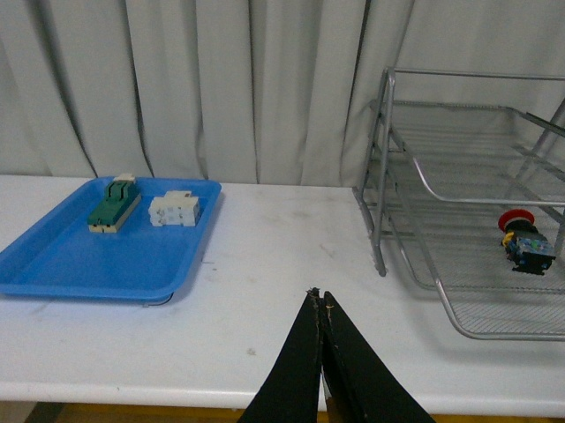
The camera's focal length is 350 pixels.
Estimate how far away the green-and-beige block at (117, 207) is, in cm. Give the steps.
Actual size ≈ 5.7 cm
Edge pixels: (103, 197), (129, 215)
Size in pixels = √((129 − 103)² + (215 − 197)²) = 32 px
Distance = focal length × actual size ÷ size in pixels = 350 × 5.7 ÷ 32 = 62.3 cm
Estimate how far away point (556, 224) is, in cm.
53.7
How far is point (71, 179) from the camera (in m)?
0.739
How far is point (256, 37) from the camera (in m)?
0.583
